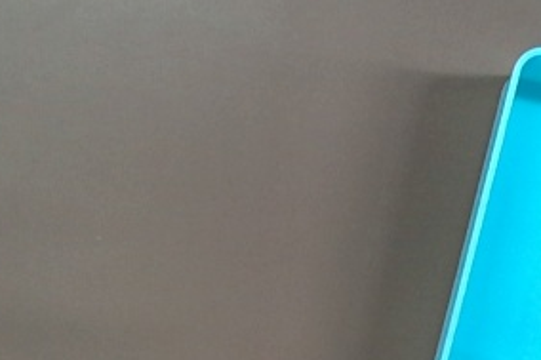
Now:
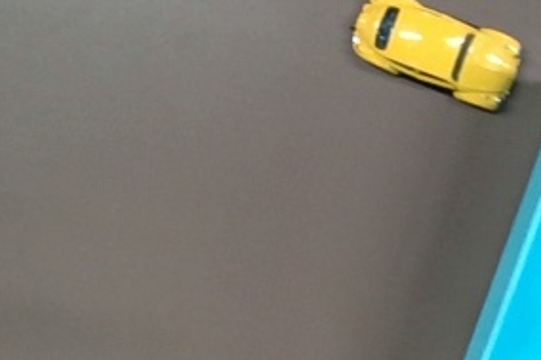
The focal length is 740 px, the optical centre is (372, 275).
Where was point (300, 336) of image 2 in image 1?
[285, 324]
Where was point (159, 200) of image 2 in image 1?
[144, 193]
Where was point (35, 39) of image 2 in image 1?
[20, 35]
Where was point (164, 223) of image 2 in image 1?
[150, 215]
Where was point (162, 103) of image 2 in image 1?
[146, 97]
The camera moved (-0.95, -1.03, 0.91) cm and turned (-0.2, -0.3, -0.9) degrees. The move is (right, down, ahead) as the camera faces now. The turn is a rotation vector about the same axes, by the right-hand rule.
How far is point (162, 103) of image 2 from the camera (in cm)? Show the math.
In image 1: (146, 97)
Lens distortion: small
Corrected for the turn = (146, 97) rotated by (0.2, 0.3, 0.9) degrees = (153, 91)
Disparity in y = 91 − 103 = -12 px
Pixels from centre = 91 − 275 = -184 px
Depth = (focal length × move down − pixels from centre × move ahead) ÷ disparity = (740 × (-1.03) − (-184) × 0.91) ÷ (-12) = (-762.2 − (-167.44)) ÷ (-12) = -594.76 ÷ (-12) = 49.6 cm
